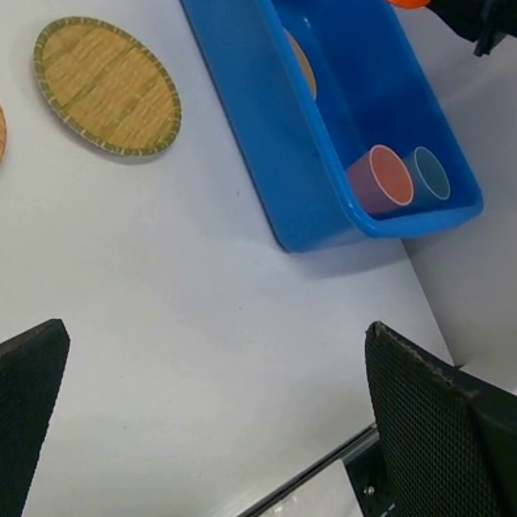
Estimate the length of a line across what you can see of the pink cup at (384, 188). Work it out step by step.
Real size ≈ 8.0 cm
Edges: (366, 153), (395, 209)
Size in the image = √((395 - 366)² + (209 - 153)²) = 63 px
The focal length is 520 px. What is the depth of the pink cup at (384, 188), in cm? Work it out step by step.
Depth = focal length × real size / size in the image = 520 × 8.0 / 63 = 66.0 cm
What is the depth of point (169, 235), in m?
0.57
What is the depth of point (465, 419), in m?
0.08
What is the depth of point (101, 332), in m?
0.48
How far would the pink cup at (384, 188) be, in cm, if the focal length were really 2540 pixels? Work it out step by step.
Depth = focal length × real size / size in the image = 2540 × 8.0 / 63 = 322.5 cm
